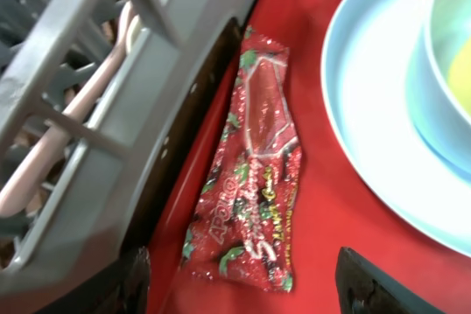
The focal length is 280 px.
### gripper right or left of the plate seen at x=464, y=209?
left

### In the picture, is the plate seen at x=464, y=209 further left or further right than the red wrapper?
right

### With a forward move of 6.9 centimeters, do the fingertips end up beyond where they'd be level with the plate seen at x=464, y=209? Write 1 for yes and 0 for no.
1

